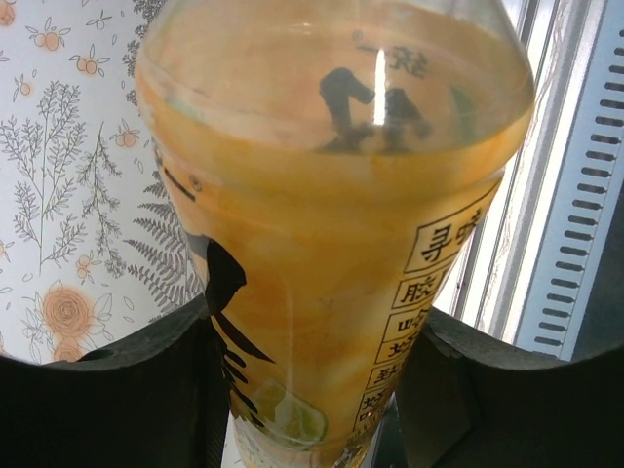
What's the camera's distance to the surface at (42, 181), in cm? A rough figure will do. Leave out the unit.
30
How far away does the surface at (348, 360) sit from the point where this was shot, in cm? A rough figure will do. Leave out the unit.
8
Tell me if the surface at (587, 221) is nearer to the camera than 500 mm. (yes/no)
yes
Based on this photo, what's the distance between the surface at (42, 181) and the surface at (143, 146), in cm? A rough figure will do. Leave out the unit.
9
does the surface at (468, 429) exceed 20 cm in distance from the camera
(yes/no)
no
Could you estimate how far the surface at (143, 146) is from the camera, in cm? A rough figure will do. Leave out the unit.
29
